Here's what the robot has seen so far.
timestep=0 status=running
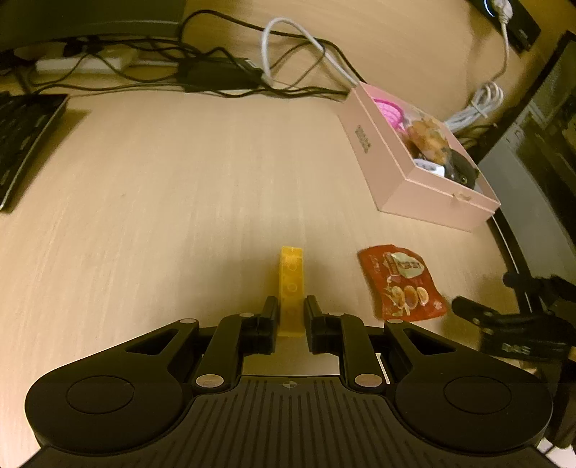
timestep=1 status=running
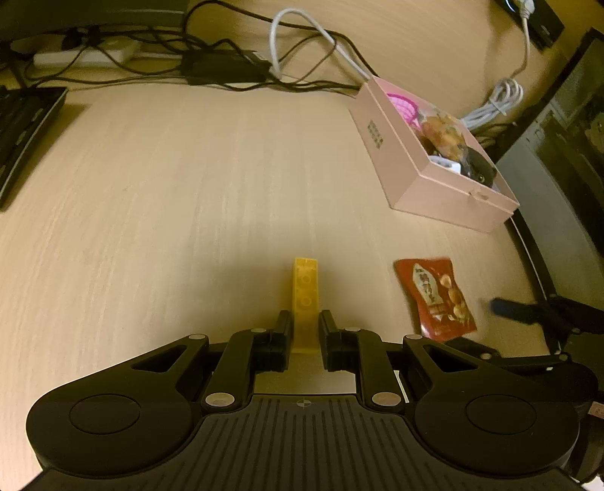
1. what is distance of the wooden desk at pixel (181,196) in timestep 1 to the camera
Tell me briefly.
Roughly 197 millimetres from the viewpoint.
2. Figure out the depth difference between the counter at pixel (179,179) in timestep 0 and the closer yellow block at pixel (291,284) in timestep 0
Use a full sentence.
The counter at pixel (179,179) in timestep 0 is 49 millimetres farther back.
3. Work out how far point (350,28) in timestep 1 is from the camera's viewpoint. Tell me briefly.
Looks like 312 millimetres.
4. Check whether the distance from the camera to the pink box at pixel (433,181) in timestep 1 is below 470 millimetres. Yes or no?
Yes.
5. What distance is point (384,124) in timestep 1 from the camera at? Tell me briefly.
Depth: 295 millimetres.
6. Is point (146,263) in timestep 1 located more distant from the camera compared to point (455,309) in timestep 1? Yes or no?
No.
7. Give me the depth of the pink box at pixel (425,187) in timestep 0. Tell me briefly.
252 millimetres or so.
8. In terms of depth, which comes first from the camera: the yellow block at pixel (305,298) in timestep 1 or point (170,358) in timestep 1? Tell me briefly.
The closer one is point (170,358) in timestep 1.
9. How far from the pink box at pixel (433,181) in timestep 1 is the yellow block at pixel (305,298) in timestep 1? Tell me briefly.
~178 millimetres
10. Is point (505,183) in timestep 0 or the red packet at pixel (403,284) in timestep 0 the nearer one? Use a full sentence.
Pretty sure it's the red packet at pixel (403,284) in timestep 0.
